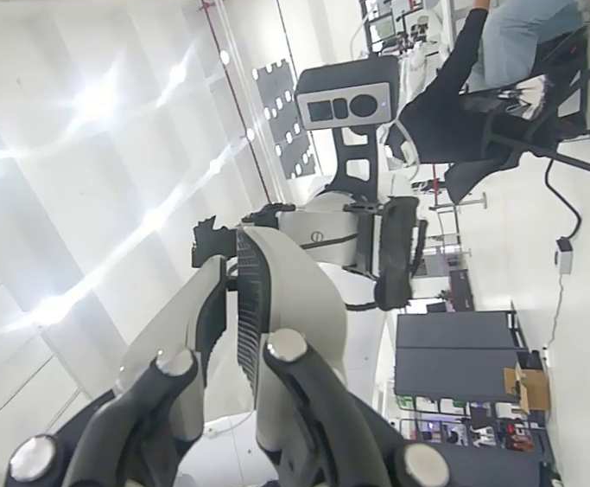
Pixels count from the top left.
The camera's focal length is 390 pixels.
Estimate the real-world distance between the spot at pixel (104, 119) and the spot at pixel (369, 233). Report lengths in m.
around 5.48 metres

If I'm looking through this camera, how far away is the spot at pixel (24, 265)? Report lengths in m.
around 3.98 metres

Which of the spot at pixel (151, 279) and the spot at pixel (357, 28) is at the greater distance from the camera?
the spot at pixel (357, 28)

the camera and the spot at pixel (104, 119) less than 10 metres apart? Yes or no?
yes

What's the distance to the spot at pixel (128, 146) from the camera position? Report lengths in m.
around 5.14 metres

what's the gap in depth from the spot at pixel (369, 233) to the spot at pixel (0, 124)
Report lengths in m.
around 3.43 metres

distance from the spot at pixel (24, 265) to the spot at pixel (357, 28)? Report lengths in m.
around 5.97 metres

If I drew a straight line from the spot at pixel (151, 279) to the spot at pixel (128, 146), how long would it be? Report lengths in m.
around 1.95 metres

